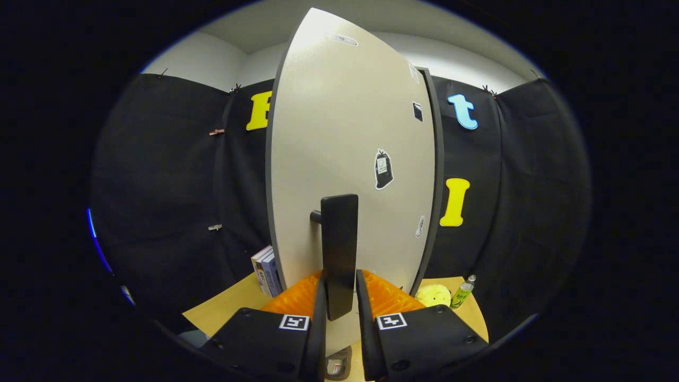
Question: Check whether the camera can see a small green bottle. Return a boolean.
Answer: True

Question: The spot at [447, 99] — depth? In millimeters, please. Just the number.
Answer: 683

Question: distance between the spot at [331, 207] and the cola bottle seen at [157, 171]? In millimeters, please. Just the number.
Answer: Can't see any cola bottle

